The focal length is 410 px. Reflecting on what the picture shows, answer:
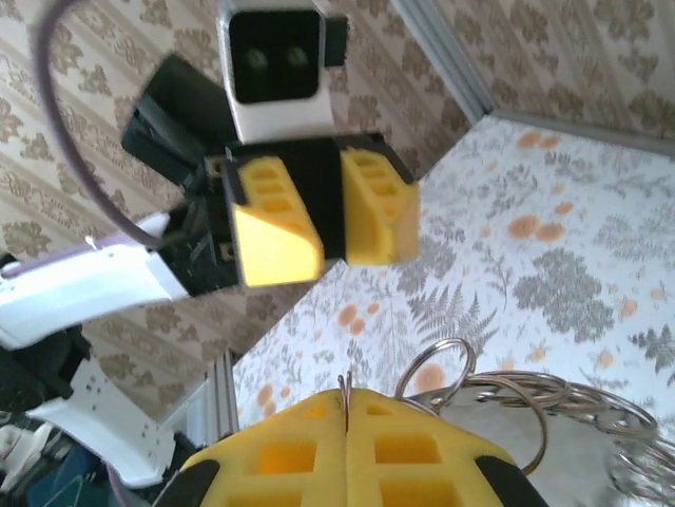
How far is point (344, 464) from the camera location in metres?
0.062

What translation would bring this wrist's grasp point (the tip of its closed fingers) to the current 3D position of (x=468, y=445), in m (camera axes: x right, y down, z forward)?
(0.020, -0.005, -0.027)

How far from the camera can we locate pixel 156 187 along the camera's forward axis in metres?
0.718

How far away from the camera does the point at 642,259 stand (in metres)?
0.421

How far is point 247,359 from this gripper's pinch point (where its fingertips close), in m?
0.775

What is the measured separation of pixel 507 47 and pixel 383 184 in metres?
0.584

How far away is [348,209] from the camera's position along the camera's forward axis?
20.0cm

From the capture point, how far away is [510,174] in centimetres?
63.1

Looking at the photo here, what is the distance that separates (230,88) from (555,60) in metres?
0.549

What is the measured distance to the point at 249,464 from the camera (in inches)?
2.53

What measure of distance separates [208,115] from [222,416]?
0.652 meters

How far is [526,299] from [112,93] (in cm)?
67.3

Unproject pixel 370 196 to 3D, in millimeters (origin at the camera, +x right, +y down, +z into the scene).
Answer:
(12, -23, 169)

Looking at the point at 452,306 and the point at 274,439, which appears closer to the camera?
the point at 274,439

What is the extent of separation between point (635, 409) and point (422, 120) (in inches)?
25.37

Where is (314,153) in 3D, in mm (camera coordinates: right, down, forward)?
(-13, -51, 210)

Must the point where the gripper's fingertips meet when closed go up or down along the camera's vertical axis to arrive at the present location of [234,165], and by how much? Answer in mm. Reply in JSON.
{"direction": "up", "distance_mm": 74}

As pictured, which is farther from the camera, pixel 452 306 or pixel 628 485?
pixel 452 306

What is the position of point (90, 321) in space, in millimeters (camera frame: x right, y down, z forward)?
(-481, 131, 784)

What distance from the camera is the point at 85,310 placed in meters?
0.332

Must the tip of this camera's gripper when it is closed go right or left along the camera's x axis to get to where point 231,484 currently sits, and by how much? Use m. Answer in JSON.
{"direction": "left", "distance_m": 0.017}

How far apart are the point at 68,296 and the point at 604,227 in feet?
1.793

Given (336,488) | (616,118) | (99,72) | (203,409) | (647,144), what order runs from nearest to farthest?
1. (336,488)
2. (647,144)
3. (616,118)
4. (99,72)
5. (203,409)

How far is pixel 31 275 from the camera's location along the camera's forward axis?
1.073ft

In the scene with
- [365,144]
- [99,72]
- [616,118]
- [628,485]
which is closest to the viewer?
[365,144]

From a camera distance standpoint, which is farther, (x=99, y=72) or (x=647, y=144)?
(x=99, y=72)

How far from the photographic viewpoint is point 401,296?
2.082 ft
